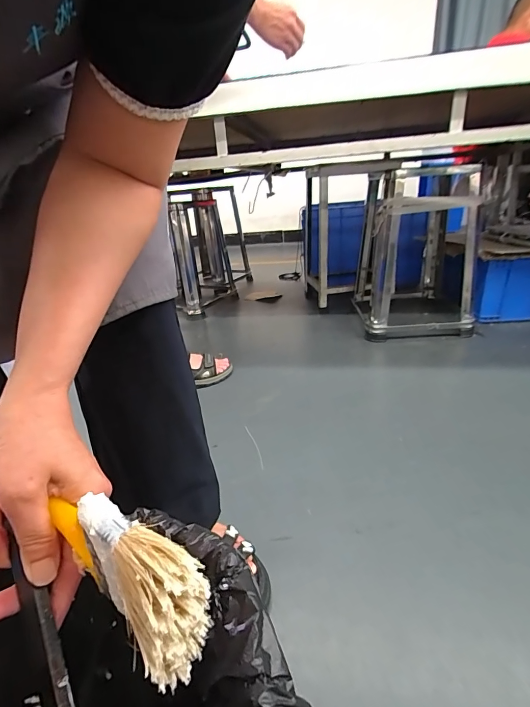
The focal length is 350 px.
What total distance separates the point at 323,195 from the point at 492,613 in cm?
131.3

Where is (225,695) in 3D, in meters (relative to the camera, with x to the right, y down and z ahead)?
(-0.022, 0.189, 0.196)

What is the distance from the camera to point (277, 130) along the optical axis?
2.052m

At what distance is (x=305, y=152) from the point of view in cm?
98.6

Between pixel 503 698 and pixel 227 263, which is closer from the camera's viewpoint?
pixel 503 698

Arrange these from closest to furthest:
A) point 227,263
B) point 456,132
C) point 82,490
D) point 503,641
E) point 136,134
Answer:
point 82,490 → point 136,134 → point 503,641 → point 456,132 → point 227,263

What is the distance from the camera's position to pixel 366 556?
531mm

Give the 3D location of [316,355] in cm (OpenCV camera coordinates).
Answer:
(21.5, 1.0, 147.4)

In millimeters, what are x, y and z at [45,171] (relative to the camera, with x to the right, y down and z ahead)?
(-197, -163, 317)

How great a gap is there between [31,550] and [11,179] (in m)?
0.303

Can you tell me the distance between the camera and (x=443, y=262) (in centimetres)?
143.2

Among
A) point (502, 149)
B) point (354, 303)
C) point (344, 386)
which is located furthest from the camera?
point (502, 149)

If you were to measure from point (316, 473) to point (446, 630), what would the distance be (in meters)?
0.299

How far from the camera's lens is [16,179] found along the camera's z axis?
315mm

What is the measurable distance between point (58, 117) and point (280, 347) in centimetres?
134.4

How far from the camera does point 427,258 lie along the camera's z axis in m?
1.499

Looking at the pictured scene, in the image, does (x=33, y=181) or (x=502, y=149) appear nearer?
(x=33, y=181)

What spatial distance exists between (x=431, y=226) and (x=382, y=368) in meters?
0.644

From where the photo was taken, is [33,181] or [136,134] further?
[33,181]

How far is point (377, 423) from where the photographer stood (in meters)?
1.121

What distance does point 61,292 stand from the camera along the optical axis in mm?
260

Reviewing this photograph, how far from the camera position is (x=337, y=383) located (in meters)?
1.332

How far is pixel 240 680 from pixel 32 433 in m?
0.180
